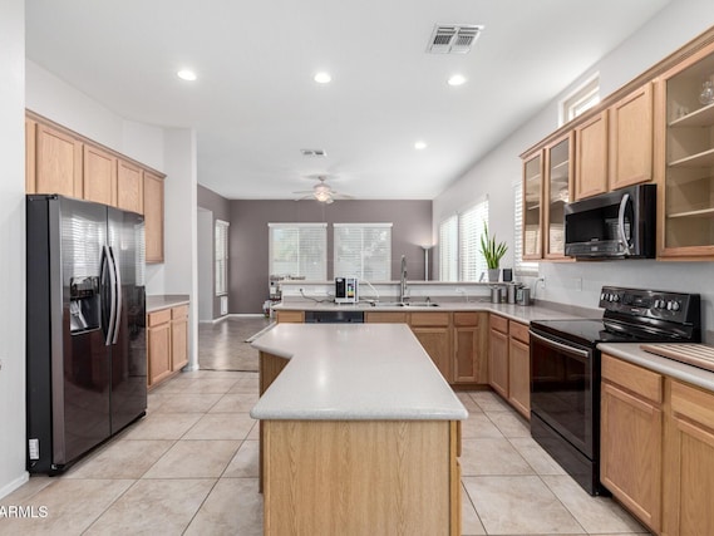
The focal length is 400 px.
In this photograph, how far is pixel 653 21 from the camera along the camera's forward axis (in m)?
2.56

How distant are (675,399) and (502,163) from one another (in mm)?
3974

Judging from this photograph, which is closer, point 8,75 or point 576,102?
point 8,75

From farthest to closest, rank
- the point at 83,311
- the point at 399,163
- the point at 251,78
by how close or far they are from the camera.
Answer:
1. the point at 399,163
2. the point at 251,78
3. the point at 83,311

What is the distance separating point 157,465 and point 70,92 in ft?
11.0

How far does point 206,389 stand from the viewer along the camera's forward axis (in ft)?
13.8

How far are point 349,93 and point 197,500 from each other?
3.39 m

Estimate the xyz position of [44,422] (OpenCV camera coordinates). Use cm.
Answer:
(-190, 94, 244)

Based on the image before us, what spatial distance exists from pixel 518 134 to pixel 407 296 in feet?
7.52

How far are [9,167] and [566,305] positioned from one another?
13.8 ft

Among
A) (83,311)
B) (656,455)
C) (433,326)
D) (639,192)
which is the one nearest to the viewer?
(656,455)

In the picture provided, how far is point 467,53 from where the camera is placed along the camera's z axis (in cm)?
299

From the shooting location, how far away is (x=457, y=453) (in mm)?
1281

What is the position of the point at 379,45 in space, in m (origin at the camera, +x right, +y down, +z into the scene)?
(0.17, -1.62, 2.91)

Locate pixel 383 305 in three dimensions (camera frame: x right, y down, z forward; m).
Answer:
(0.29, 0.42, 4.43)

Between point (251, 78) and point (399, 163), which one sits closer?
point (251, 78)

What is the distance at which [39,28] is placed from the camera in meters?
2.74

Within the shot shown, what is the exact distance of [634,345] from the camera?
211cm

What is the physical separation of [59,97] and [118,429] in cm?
289

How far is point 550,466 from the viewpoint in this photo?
8.57ft

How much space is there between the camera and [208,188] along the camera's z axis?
8338mm

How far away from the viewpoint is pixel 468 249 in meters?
6.84

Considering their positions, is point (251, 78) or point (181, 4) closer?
point (181, 4)
